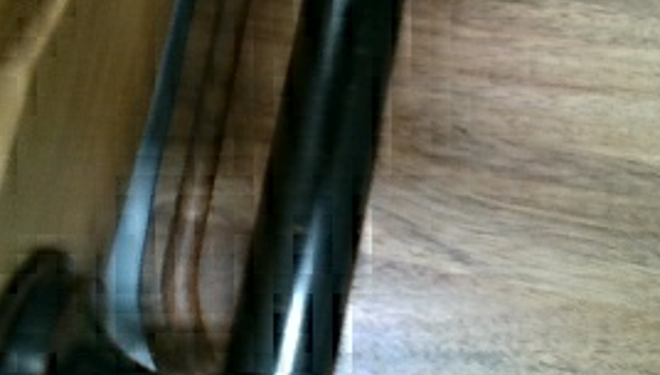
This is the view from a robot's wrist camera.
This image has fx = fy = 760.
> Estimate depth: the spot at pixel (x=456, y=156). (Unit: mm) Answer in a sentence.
The depth of the spot at pixel (x=456, y=156) is 218 millimeters.
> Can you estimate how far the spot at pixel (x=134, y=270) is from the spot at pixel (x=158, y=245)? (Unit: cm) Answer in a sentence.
distance from the spot at pixel (x=158, y=245) to the spot at pixel (x=134, y=270) is roughly 0.9 centimeters
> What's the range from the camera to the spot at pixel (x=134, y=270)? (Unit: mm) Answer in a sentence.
The spot at pixel (x=134, y=270) appears at a camera distance of 209 millimeters.
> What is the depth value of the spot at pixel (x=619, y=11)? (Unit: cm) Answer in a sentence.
The camera sees the spot at pixel (x=619, y=11) at a depth of 22.6 centimeters.
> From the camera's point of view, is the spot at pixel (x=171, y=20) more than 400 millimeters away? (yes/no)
No.
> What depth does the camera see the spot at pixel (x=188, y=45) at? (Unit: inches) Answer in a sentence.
In this image, the depth of the spot at pixel (x=188, y=45) is roughly 8.6 inches.
